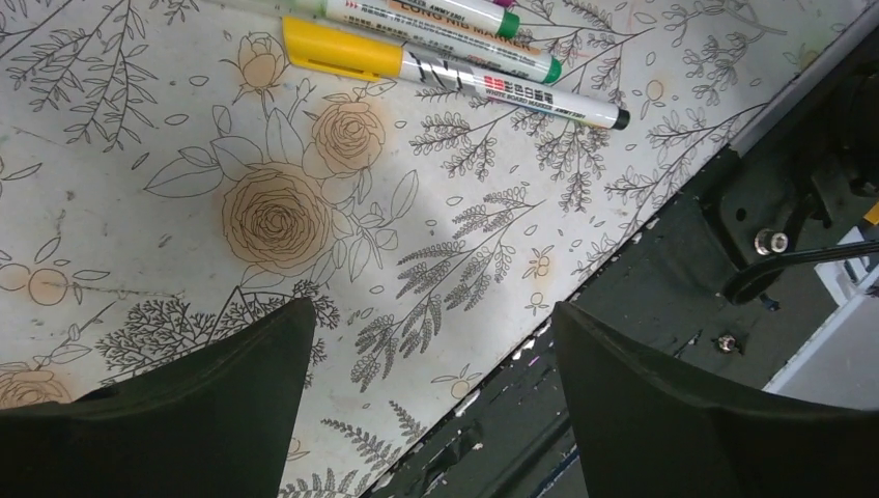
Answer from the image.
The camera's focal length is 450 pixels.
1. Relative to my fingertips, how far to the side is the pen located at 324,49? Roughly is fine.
4 centimeters left.
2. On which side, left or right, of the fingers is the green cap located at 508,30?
Right.
